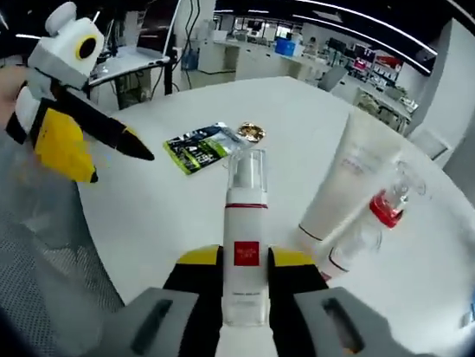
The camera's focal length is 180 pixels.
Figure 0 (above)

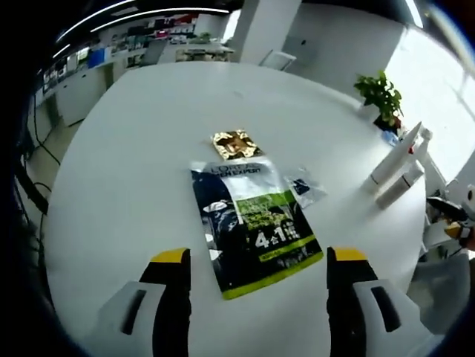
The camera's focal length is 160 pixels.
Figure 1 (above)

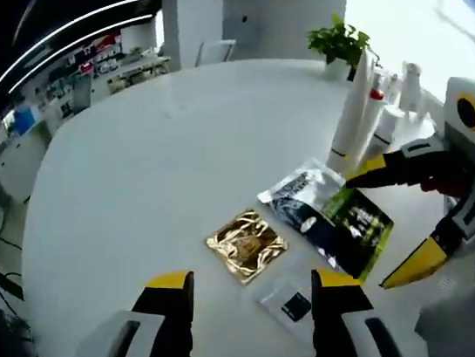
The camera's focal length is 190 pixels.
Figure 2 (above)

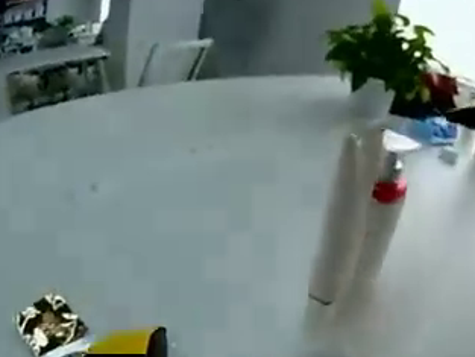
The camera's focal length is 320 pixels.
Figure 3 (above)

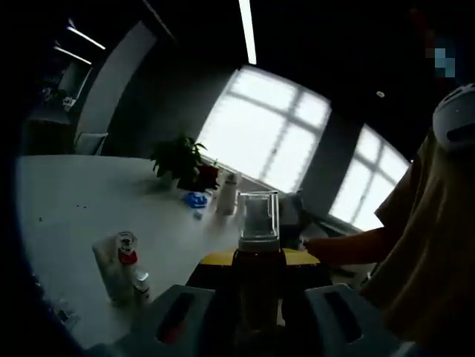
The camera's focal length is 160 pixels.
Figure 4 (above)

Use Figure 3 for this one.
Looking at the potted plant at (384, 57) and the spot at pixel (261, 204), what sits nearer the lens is the spot at pixel (261, 204).
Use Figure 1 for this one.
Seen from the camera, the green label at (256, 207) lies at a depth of seven inches.
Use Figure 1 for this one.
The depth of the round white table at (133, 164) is seven inches.
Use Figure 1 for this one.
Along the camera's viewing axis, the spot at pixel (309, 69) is eighty-seven inches out.
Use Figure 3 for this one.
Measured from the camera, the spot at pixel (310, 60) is one hundred two inches away.
